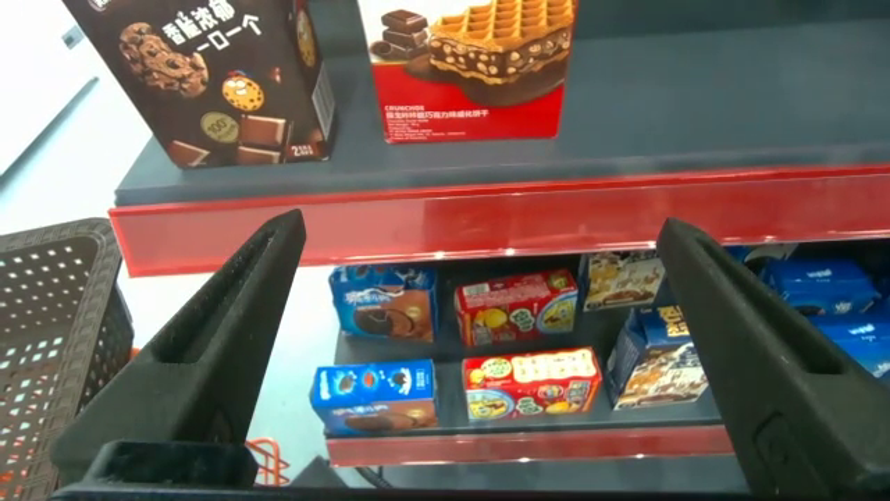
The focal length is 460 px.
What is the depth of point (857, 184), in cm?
20.6
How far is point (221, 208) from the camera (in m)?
0.216
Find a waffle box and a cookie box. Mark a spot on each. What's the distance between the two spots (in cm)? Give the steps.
Waffle box: at (214, 61), depth ≈ 18.8 cm
Cookie box: at (533, 383), depth ≈ 42.8 cm
Difference across the image ≈ 27.0 cm
Depth difference = 42.8 - 18.8 = 24.0 cm
Straight-line distance = sqrt(difference across the image^2 + depth difference^2) = sqrt(27.0^2 + 24.0^2) = 36.1 cm
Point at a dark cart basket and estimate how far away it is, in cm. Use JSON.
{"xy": [45, 347], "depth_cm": 36.1}
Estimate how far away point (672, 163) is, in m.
0.211
